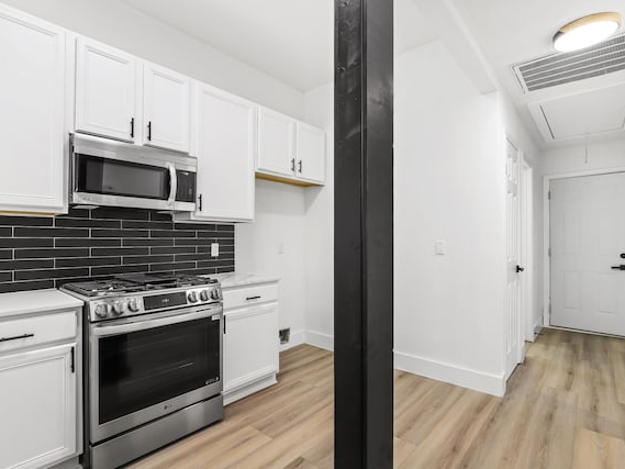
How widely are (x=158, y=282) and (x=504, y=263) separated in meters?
2.47

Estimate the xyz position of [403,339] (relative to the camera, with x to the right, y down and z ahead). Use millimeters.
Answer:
(816, 945, 3221)

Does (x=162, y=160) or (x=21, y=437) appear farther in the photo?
(x=162, y=160)

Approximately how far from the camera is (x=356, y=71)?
1.00m

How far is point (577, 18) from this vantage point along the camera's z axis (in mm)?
2116

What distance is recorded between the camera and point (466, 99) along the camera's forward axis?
9.55 ft

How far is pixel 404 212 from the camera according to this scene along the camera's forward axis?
3241 millimetres

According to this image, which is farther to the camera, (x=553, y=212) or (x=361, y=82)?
(x=553, y=212)

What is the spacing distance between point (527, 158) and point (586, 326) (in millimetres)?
2370

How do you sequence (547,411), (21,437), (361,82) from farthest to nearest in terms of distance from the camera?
(547,411)
(21,437)
(361,82)

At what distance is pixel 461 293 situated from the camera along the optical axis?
9.60 feet

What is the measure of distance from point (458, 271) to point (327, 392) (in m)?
1.42

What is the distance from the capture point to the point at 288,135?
10.8 feet

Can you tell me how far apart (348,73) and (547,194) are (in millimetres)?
4894

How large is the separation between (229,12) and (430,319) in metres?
2.90

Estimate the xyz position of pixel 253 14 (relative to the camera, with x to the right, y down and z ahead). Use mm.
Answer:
(-441, -1629, 2659)

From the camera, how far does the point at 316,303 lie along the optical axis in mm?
3893

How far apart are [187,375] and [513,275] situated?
9.23 ft

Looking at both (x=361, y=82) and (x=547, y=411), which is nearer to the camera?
(x=361, y=82)

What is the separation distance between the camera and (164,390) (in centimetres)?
205

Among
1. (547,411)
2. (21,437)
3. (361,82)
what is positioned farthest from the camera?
(547,411)

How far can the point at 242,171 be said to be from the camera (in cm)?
287

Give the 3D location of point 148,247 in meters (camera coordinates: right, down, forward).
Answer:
(-1.21, 0.10, 2.65)
